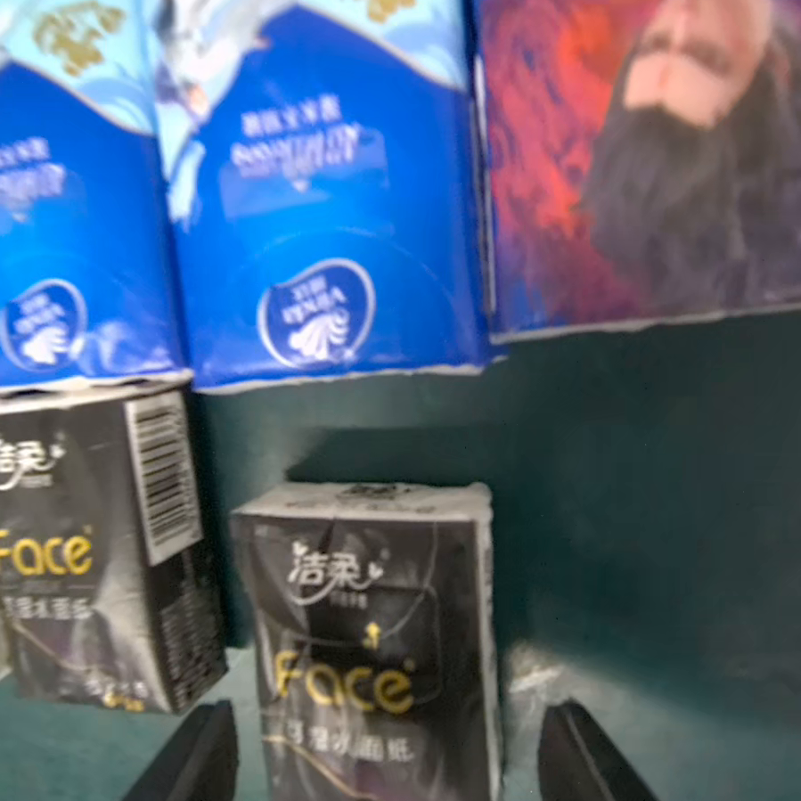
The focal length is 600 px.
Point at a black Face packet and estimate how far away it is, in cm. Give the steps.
Location: (363, 564)
Edges: (259, 679), (495, 670)
Span in pixels = sqrt((495 - 259)^2 + (679 - 670)^2) = 236 px
True span ≈ 4.3 cm
Depth = focal length * true span / span in pixels = 600 * 4.3 / 236 = 10.9 cm
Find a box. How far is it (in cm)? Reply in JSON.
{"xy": [96, 583], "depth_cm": 11.7}
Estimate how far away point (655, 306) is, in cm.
8.2
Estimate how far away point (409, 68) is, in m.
0.087
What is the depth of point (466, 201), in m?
0.090
